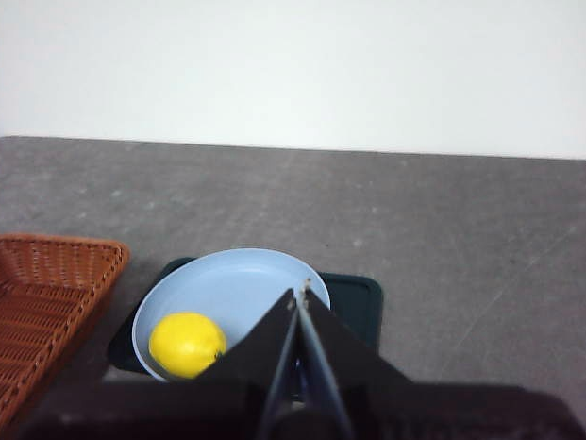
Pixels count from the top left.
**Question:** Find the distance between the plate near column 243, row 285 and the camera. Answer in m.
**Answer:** 0.494

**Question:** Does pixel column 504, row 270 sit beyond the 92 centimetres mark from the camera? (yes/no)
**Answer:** no

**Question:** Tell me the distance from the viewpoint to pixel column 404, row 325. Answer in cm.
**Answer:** 44.7

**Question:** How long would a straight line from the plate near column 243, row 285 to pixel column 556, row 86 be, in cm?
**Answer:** 57.7

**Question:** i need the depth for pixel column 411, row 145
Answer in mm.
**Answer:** 767

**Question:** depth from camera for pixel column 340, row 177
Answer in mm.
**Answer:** 709

